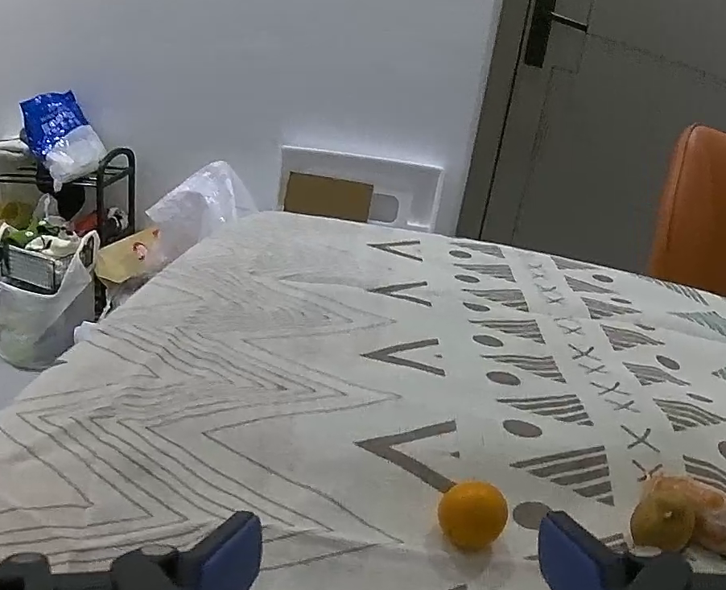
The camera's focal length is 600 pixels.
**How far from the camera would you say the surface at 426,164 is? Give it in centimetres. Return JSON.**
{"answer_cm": 167.8}

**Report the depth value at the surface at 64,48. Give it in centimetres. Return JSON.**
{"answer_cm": 162.5}

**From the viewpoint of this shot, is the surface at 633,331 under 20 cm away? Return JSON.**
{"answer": false}

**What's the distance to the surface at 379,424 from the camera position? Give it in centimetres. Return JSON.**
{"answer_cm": 25.5}

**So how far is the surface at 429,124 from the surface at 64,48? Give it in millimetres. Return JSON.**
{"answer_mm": 1172}

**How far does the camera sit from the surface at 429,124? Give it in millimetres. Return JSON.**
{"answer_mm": 1641}

